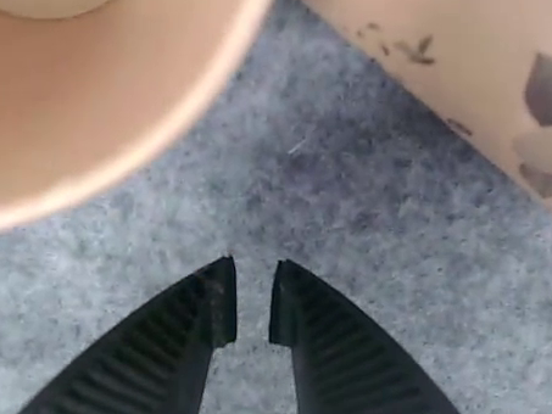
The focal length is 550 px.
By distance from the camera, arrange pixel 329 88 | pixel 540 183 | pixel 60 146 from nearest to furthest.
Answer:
pixel 60 146 → pixel 540 183 → pixel 329 88

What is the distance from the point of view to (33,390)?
145 mm

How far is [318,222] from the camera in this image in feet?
0.46

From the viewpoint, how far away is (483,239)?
5.75 inches

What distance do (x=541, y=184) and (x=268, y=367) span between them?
0.08 m

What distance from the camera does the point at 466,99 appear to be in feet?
0.30

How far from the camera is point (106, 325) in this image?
0.14 m

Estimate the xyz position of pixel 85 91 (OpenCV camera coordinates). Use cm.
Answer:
(-2.9, -1.7, 8.2)

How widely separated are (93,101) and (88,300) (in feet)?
0.25

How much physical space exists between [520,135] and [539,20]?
2.3cm

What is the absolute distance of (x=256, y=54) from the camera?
0.13 meters

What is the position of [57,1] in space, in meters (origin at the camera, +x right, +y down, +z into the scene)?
(-0.050, -0.047, 0.126)

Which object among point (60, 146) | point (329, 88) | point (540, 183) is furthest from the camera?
point (329, 88)

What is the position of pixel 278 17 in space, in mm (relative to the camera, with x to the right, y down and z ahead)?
(1, -45, 130)

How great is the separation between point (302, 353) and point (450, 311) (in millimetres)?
64

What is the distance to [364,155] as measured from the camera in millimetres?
139

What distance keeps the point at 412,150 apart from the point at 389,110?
0.47 inches

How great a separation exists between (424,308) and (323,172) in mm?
47

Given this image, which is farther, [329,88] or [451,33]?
[329,88]

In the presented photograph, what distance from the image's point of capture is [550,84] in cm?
8.2

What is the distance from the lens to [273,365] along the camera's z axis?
0.487 feet

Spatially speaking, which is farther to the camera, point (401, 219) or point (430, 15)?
point (401, 219)

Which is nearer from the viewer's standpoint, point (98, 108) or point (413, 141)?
point (98, 108)
